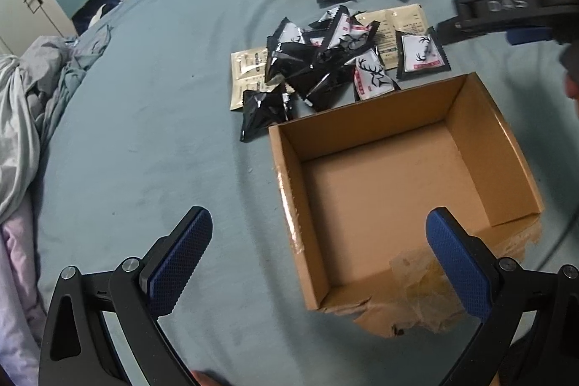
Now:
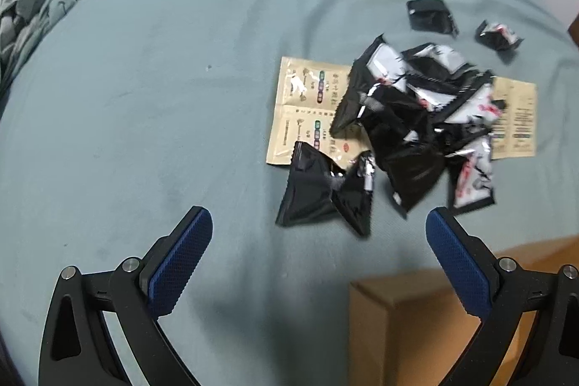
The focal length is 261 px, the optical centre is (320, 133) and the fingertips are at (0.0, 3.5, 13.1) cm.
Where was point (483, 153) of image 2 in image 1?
[367, 58]
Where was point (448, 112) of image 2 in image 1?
[327, 41]
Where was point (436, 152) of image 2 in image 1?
[329, 68]
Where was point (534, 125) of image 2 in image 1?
[428, 32]
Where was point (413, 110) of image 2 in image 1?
[310, 51]
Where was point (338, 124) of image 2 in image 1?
[267, 75]
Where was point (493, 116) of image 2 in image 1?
[361, 31]
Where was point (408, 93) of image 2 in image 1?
[306, 42]
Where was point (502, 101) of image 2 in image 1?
[374, 22]
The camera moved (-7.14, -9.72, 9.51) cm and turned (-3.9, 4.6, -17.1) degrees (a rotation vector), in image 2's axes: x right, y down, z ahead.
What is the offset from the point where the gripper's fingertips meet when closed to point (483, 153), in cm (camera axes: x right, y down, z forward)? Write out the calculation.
Same point in image 1: (367, 58)
Lens distortion: too large to triangulate
Estimated depth ≈ 17.3 cm
Right of the camera ≈ 12.6 cm
Down from the camera ≈ 1.6 cm
Offset = (right, down, depth) − fingertips = (12.6, 1.6, 17.3) − (0.0, 3.5, 13.1) = (12.6, -1.9, 4.2) cm
Is that point where the fingertips would close? no
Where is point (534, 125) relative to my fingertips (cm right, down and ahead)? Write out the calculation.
Same point in image 1: (428, 32)
Lens distortion: too large to triangulate
Estimated depth ≈ 20.2 cm
Right of the camera ≈ 22.2 cm
Down from the camera ≈ -0.8 cm
Offset = (right, down, depth) − fingertips = (22.2, -0.8, 20.2) − (0.0, 3.5, 13.1) = (22.2, -4.3, 7.1) cm
Is that point where the fingertips would close? no
